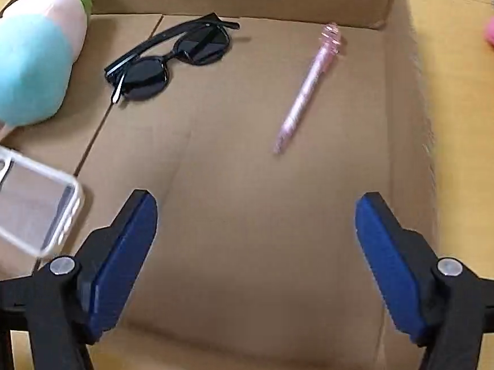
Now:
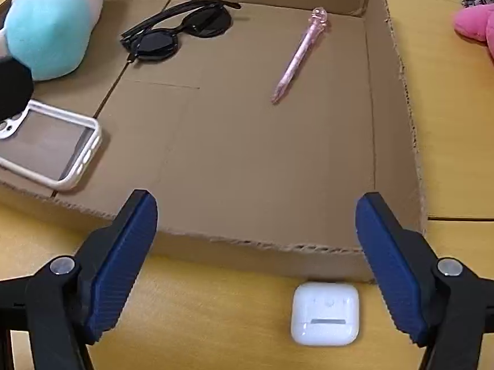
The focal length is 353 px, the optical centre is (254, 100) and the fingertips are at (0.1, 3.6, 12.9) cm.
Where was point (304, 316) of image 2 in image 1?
out of view
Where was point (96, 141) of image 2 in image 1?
[76, 204]
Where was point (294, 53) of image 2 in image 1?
[301, 86]
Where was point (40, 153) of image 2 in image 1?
[23, 215]
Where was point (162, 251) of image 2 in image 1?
[149, 346]
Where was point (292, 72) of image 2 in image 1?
[298, 113]
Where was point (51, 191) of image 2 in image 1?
[34, 261]
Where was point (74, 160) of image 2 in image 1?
[56, 226]
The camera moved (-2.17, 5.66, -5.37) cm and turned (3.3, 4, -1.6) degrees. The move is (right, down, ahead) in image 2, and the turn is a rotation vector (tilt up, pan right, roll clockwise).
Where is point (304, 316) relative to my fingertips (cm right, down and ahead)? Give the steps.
Match in image 1: out of view, so can't triangulate
Depth by eye: about 18.4 cm
Right of the camera: about 3.1 cm
Down from the camera: about 13.2 cm
Offset = (right, down, depth) - fingertips = (3.1, 13.2, 18.4) - (0.1, 3.6, 12.9) = (3.0, 9.6, 5.5) cm
Would closing now pinch that exact spot? no
